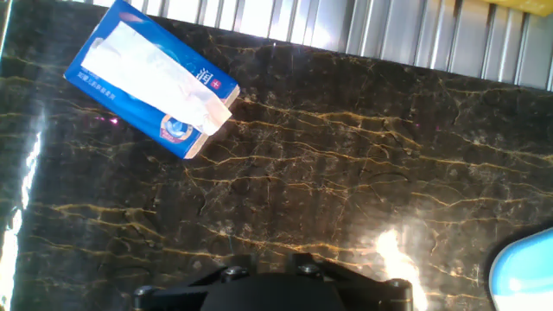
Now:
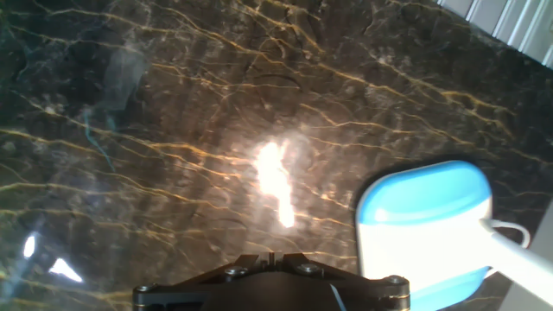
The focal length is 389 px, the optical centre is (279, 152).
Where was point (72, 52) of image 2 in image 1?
[233, 187]
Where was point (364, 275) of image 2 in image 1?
out of view
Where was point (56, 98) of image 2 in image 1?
[226, 222]
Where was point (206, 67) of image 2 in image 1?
[327, 178]
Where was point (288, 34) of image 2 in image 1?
[388, 139]
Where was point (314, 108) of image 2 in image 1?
[425, 194]
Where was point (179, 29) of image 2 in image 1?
[304, 155]
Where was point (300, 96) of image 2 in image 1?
[409, 186]
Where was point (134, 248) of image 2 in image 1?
out of view
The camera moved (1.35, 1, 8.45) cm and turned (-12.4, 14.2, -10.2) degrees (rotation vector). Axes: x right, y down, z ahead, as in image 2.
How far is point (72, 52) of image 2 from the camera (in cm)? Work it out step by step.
In image 1: (233, 187)
Lens distortion: small
With the camera's turn undone = (233, 187) rotated by (12.4, -14.2, 10.2) degrees = (131, 84)
Shift in x = 131 - 72 = 59 px
Pixels from centre = 131 - 279 = -148 px
Depth = (focal length · move right - pixels from centre · move ahead) / shift = (389 · 1.35 - (-148) · 8.45) / 59 = (525.15 - (-1250.6)) / 59 = 1775.75 / 59 = 30.1 cm
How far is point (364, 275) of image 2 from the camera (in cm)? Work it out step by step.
In image 1: out of view, so can't triangulate
Estimated depth ≈ 41.6 cm
